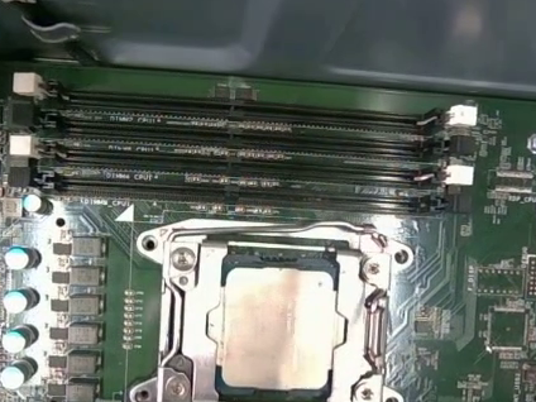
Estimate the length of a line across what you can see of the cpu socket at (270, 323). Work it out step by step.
Physical size: about 8.3 cm
Opposite edges: (161, 322), (386, 326)
Size in pixels = sqrt((386 - 161)^2 + (326 - 322)^2) = 225 px
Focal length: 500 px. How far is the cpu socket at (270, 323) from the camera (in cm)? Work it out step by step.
Distance = focal length * physical size / size in pixels = 500 * 8.3 / 225 = 18.4 cm
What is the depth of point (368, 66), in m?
0.175
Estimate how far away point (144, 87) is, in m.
0.181
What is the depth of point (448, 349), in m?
0.194
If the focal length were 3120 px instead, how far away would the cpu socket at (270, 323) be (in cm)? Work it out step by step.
Distance = focal length * physical size / size in pixels = 3120 * 8.3 / 225 = 115.1 cm
